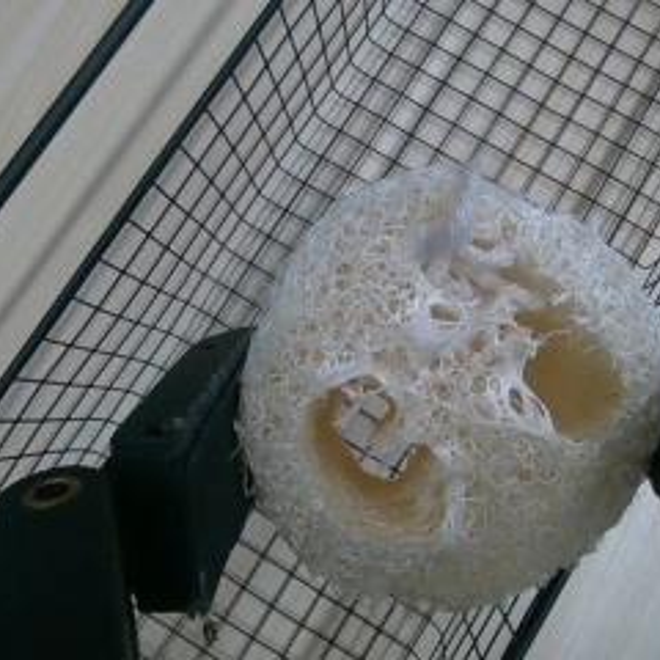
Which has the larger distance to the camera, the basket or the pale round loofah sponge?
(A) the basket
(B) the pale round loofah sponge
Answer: A
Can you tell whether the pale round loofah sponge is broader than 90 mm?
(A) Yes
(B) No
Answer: B
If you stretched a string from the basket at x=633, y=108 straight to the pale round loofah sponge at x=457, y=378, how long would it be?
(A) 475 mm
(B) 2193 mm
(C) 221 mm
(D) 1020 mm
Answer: C
